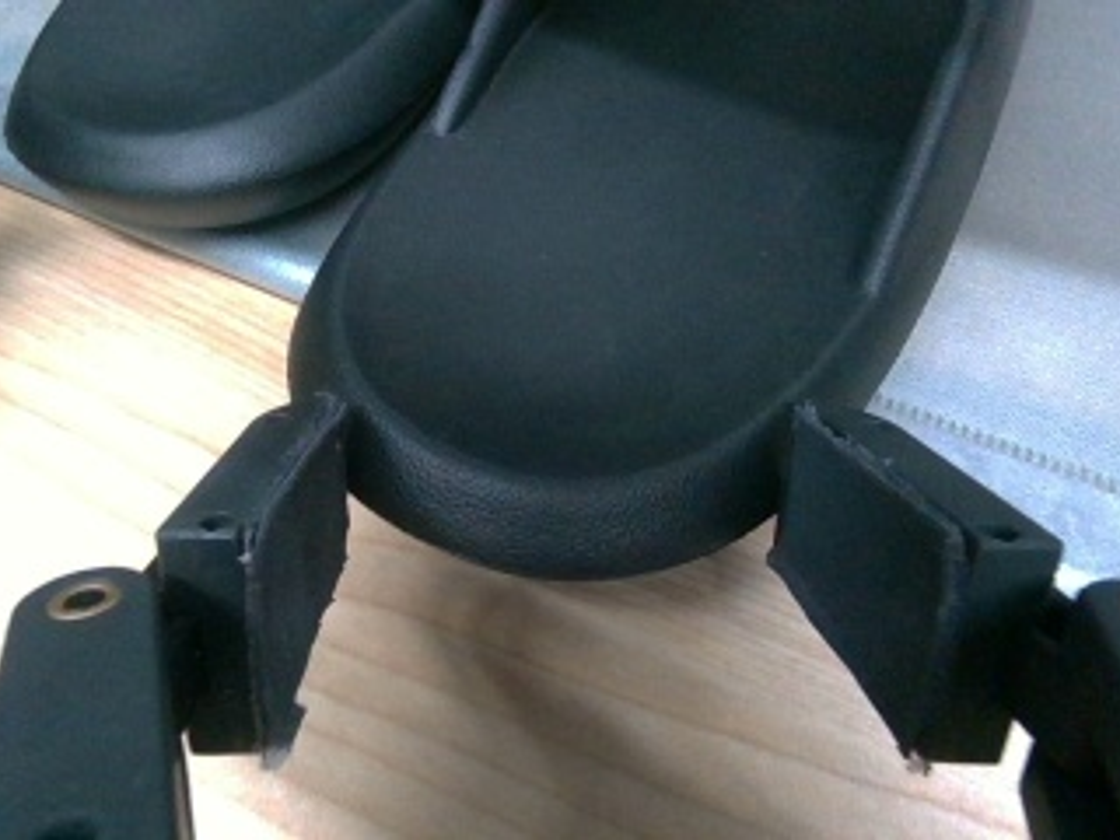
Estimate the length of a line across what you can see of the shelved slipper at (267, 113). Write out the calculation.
Real size ≈ 8.2 cm
Edge pixels: (8, 113), (421, 113)
Apparent size = 421 - 8 = 413 px
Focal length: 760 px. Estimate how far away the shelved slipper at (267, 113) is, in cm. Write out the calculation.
Distance from the camera = focal length × real size / apparent size = 760 × 8.2 / 413 = 15.1 cm
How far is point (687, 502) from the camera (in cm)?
8.9
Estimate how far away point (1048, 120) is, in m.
0.192
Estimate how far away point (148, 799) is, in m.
0.047
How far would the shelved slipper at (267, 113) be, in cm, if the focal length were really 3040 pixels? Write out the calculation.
Distance from the camera = focal length × real size / apparent size = 3040 × 8.2 / 413 = 60.4 cm
